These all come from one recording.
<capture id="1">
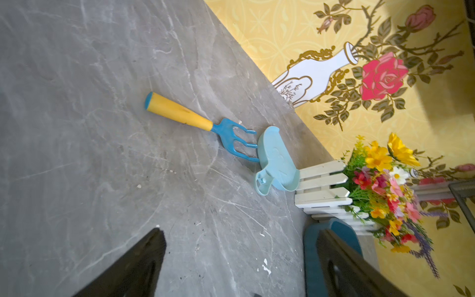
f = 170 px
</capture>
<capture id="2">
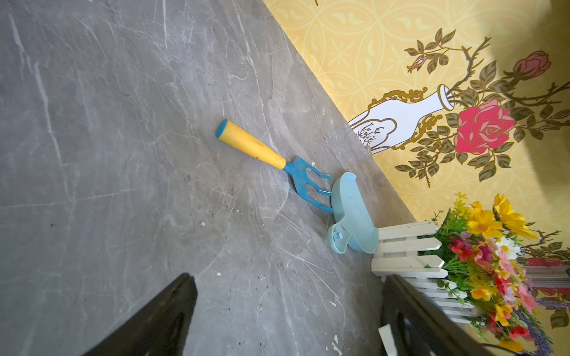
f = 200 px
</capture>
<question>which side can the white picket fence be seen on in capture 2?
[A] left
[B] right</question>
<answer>B</answer>
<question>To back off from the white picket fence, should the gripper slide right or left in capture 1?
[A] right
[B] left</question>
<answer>B</answer>
